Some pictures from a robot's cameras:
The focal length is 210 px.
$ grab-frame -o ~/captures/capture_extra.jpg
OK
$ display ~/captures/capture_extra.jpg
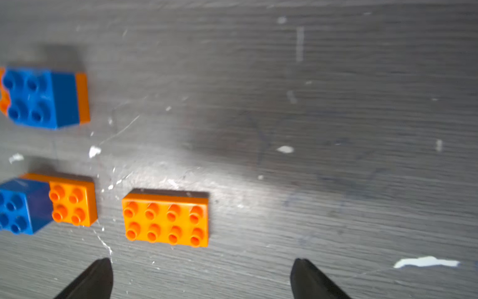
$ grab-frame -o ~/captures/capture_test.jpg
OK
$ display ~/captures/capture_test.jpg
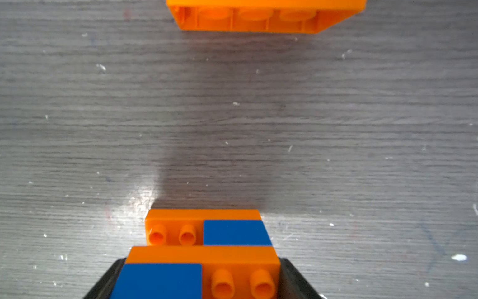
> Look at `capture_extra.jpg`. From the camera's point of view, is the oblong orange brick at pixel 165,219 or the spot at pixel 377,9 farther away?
oblong orange brick at pixel 165,219
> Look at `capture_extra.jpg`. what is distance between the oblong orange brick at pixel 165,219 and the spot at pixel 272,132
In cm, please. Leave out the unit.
8.9
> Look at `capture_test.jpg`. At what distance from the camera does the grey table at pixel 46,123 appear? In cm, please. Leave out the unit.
9.6
